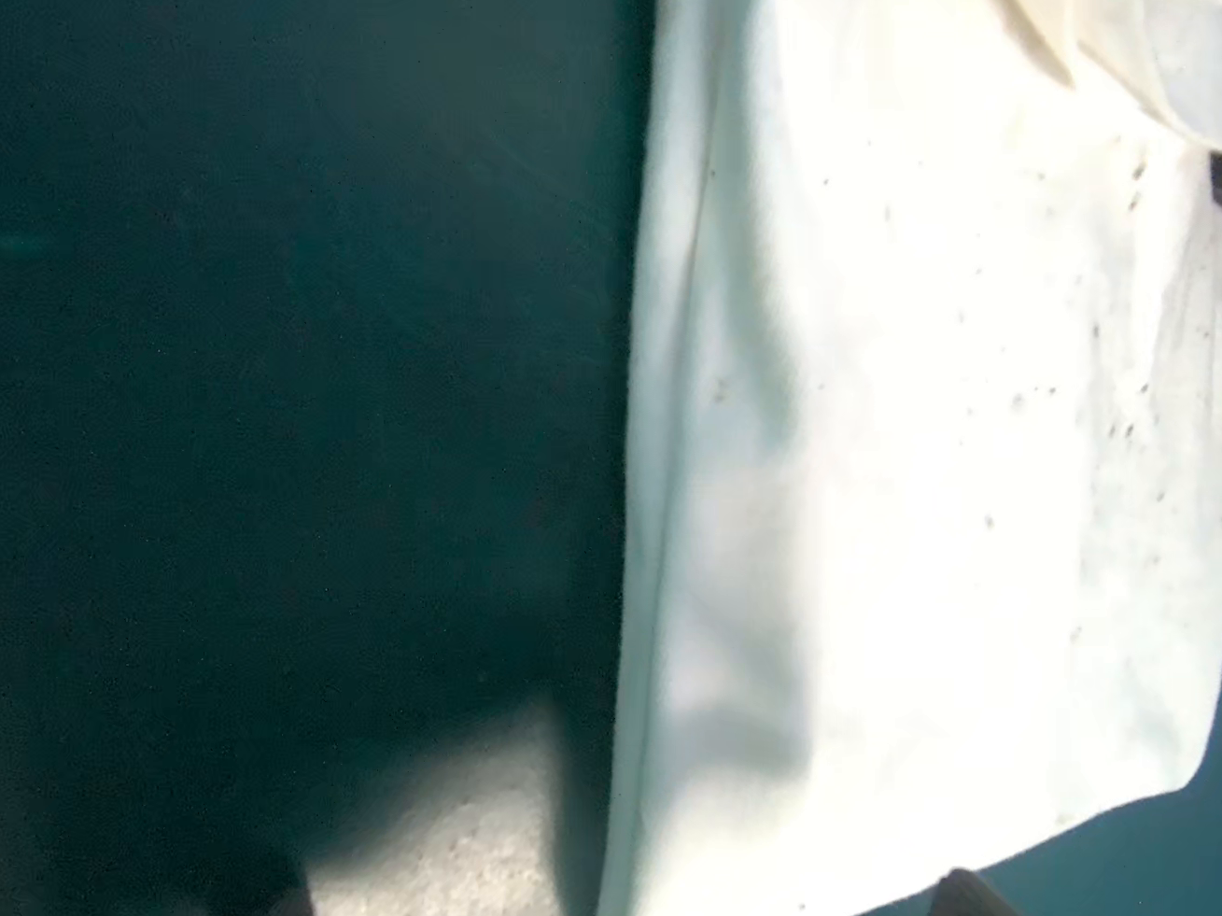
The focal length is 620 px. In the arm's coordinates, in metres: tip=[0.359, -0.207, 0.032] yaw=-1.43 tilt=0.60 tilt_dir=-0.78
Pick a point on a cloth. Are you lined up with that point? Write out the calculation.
Cloth: pixel (946, 290)
Spot straight below the gripper: (547, 806)
Gap right in the image ≈ 0.085 m
Gap up in the image ≈ 0.090 m
Image right, in the arm's axes = (cos(yaw), sin(yaw)) = (cos(-1.43), sin(-1.43)) = (0.140, -0.990)
Image up, in the arm's axes = (-sin(yaw), cos(yaw)) = (0.990, 0.140)
Move = gap right · image right + gap up · image up = 0.085 · (0.140, -0.990) + 0.090 · (0.990, 0.140) = (0.101, -0.072) m
Goal = tip + move = (0.359, -0.207) + (0.101, -0.072) = (0.460, -0.279) m
Length of the move = √(0.101² + (-0.072)²) = 0.124 m
Lined up (within 0.02 m)? 0.124 ≥ 0.02, so no
